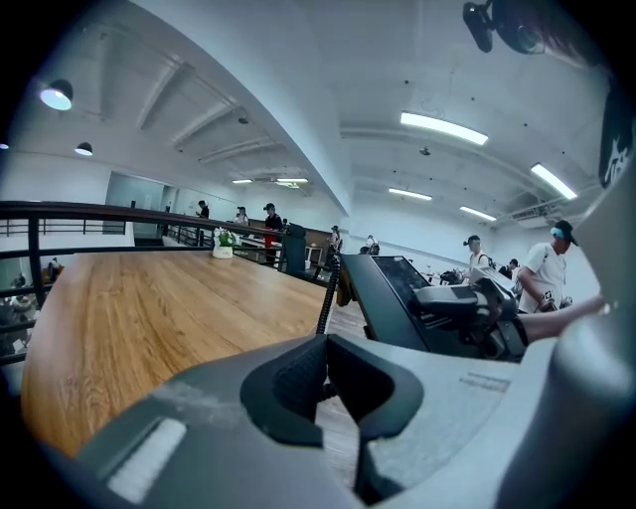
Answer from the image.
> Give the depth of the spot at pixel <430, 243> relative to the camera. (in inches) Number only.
154.9
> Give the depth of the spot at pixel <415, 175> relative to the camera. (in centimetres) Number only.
322.6
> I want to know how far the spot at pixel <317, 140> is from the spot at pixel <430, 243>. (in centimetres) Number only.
412.9
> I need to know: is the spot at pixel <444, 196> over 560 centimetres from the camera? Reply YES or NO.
NO.
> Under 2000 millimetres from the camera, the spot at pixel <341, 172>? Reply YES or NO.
NO.
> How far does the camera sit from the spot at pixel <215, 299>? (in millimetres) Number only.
370
